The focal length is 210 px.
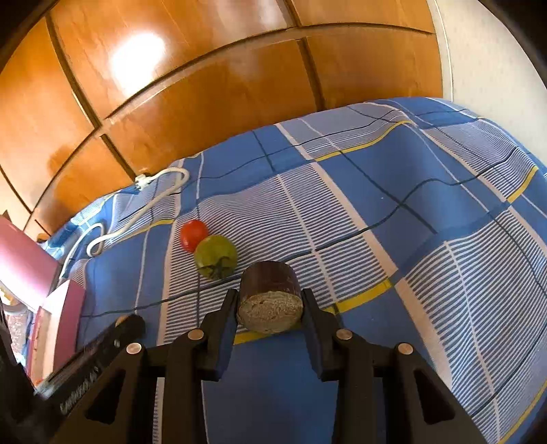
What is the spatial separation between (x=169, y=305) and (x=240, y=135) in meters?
0.276

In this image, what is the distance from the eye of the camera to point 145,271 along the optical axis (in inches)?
7.54

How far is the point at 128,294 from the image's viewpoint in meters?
0.178

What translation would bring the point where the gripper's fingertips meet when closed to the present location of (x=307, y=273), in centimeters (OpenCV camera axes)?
(2.5, -1.3, 0.7)

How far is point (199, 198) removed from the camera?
23.4 cm

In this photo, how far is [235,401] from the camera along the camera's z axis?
9.4cm

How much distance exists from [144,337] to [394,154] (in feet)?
0.954

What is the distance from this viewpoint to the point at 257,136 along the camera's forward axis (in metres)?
0.293

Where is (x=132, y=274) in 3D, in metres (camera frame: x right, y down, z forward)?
(-0.150, 0.039, 0.194)

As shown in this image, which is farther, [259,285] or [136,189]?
[136,189]

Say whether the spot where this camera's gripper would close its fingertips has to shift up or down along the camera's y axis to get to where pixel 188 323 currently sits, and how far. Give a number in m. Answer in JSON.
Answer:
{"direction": "down", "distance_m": 0.027}

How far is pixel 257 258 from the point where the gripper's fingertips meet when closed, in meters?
0.038

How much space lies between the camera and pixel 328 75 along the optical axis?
0.934 feet

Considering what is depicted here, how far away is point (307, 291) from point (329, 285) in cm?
2.4

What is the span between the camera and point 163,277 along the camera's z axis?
0.588 feet

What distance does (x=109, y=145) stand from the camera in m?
0.288

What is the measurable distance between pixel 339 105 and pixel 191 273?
382 millimetres

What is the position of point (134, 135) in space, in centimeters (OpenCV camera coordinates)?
(-24.5, -18.8, 29.1)

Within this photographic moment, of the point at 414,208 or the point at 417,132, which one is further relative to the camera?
the point at 417,132

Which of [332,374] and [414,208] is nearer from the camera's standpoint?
[332,374]

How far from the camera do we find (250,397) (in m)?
0.094

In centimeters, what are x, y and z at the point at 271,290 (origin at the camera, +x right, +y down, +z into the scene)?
(0.1, 2.5, 9.6)

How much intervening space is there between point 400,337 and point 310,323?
1.98 inches

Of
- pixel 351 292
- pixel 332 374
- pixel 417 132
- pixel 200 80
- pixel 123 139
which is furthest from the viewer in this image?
pixel 123 139

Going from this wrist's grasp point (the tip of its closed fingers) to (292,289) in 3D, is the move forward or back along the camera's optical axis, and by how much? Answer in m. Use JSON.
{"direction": "back", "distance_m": 0.029}

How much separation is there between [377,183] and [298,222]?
0.081 meters

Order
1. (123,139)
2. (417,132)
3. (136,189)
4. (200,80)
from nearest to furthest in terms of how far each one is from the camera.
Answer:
(417,132)
(200,80)
(123,139)
(136,189)
